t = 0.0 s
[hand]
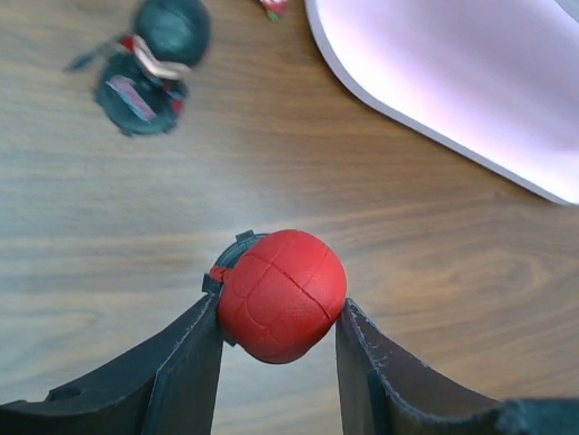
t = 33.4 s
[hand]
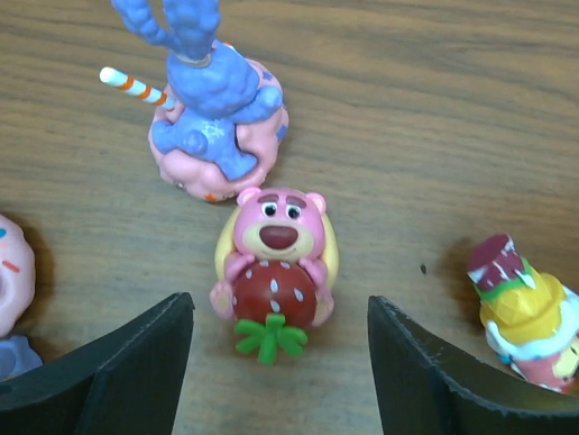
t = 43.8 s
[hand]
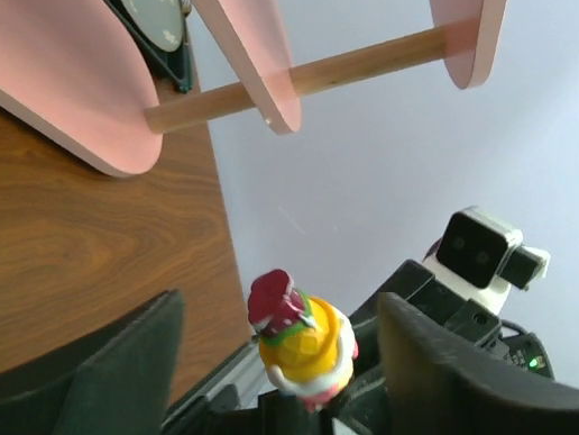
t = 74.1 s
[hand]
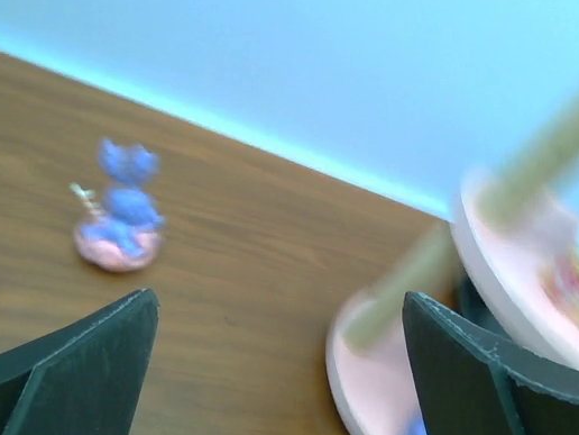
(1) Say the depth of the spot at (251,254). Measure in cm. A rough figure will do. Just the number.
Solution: 43
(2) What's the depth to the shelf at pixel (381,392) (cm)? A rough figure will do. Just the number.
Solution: 34
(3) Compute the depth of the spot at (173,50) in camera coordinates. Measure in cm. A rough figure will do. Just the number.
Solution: 50
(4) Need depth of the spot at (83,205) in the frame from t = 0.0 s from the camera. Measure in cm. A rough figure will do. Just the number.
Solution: 28
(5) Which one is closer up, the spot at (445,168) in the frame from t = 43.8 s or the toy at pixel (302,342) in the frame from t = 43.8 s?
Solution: toy at pixel (302,342) in the frame from t = 43.8 s
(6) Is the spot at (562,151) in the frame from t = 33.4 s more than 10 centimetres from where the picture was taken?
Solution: yes
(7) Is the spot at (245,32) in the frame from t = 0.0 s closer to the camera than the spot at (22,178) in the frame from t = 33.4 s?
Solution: no
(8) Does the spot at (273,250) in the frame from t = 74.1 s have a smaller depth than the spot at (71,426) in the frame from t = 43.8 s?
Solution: no
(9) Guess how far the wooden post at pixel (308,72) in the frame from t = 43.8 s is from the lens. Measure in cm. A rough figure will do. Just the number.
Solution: 44
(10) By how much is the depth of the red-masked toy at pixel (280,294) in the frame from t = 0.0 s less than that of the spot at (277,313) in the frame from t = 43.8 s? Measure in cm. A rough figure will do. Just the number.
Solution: 3
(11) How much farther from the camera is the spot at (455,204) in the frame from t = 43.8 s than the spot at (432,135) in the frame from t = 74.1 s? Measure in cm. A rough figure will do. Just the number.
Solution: 13
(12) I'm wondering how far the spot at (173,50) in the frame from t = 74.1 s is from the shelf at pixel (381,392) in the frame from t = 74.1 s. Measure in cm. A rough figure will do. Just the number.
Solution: 42
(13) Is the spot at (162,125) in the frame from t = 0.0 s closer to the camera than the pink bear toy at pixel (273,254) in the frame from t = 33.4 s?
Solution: no
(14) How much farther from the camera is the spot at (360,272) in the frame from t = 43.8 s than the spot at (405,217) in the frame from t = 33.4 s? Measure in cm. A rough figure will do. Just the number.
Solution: 54
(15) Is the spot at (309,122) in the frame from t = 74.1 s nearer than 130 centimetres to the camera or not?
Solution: yes
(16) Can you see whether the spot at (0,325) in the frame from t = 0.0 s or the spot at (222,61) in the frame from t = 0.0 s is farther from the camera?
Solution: spot at (222,61) in the frame from t = 0.0 s
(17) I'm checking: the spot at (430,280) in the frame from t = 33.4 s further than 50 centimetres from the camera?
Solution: no
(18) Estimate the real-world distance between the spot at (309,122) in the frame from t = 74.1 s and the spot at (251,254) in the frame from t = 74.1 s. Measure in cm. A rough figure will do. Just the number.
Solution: 22
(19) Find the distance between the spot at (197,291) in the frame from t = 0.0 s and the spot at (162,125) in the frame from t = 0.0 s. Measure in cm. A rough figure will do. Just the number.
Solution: 11
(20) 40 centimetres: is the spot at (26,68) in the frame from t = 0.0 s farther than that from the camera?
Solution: no
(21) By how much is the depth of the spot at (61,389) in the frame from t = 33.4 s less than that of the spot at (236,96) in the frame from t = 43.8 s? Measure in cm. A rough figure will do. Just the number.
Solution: 38
